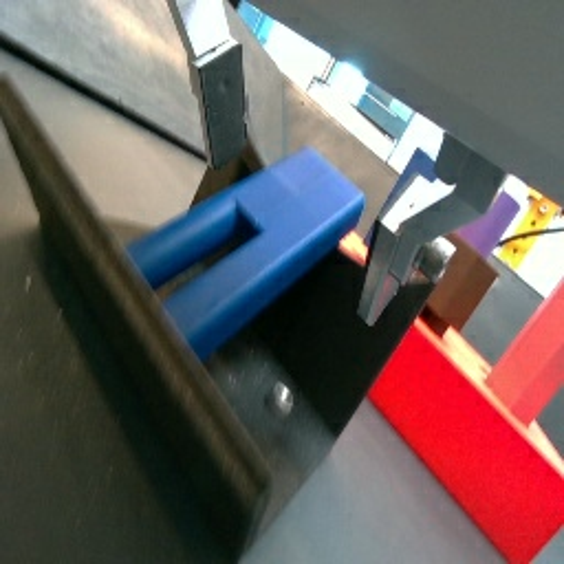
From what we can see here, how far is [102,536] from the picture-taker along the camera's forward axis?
7.4 cm

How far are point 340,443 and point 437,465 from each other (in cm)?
8.7

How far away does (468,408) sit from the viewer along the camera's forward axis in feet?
0.674

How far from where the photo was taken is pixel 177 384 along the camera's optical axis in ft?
0.215

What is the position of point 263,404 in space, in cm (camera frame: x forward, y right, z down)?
(13.4, -0.5, 3.6)

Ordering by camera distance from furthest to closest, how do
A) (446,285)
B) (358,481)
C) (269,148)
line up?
(269,148) → (446,285) → (358,481)

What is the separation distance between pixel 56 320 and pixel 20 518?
0.049m

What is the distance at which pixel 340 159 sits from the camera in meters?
0.611

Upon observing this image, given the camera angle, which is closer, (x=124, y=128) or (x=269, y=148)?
(x=124, y=128)

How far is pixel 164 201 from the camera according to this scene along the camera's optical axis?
0.787ft

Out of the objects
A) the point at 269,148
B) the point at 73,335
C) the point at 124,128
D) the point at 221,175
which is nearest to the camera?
the point at 73,335

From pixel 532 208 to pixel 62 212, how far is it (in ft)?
2.163

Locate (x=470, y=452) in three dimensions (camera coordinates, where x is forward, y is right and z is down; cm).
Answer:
(20.5, 11.7, 7.7)

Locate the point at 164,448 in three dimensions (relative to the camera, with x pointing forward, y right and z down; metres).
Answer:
(0.098, -0.032, 0.036)

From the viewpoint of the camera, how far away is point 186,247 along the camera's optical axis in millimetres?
121

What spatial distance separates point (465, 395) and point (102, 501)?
201 millimetres

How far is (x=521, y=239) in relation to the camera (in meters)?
0.537

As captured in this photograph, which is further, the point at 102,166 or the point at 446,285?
the point at 446,285

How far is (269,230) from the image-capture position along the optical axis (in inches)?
5.62

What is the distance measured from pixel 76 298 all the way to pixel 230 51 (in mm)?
91

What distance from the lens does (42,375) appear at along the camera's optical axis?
0.091 meters

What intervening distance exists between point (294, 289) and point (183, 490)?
0.086 metres

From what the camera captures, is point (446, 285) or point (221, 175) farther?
point (446, 285)
